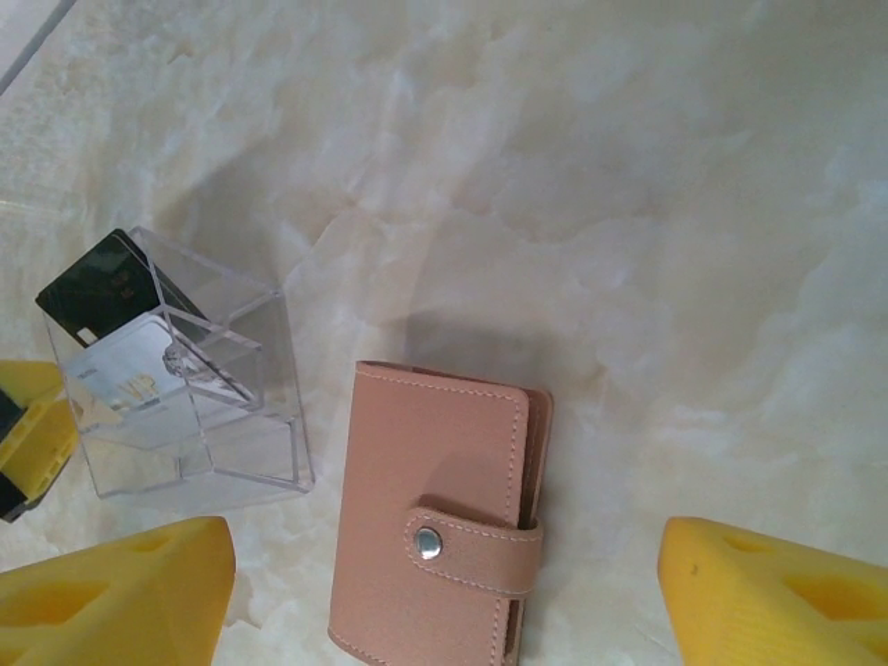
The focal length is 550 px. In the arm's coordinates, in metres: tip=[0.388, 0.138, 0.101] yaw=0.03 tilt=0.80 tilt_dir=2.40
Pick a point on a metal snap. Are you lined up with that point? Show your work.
Metal snap: pixel (430, 541)
Going straight down, the gripper lands at: (621, 471)
Offset right in the image ≈ -0.052 m
Offset up in the image ≈ -0.022 m
Image right, in the arm's axes = (cos(yaw), sin(yaw)) = (cos(0.03), sin(0.03)) = (1.000, 0.030)
Image up, in the arm's axes = (-sin(yaw), cos(yaw)) = (-0.030, 1.000)
Move = offset right · image right + offset up · image up = -0.052 · (1.000, 0.030) + (-0.022) · (-0.030, 1.000) = (-0.051, -0.024) m
Target = tip + move = (0.388, 0.138) + (-0.051, -0.024) = (0.337, 0.114) m
Distance to move = √((-0.051)² + (-0.024)²) = 0.056 m
Lined up (within 0.02 m)? 0.056 ≥ 0.02, so no
